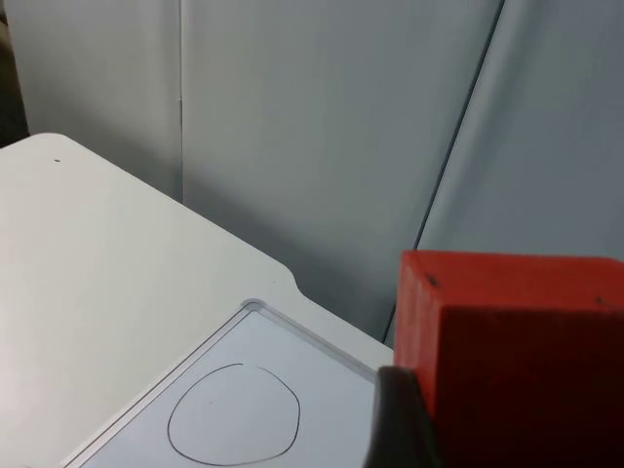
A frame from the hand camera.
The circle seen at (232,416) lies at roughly 623 millimeters from the camera.
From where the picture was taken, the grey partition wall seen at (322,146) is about 732 millimeters away.
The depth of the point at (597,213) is 571 millimeters.
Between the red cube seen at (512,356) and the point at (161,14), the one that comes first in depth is the red cube seen at (512,356).
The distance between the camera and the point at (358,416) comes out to 646 millimeters.
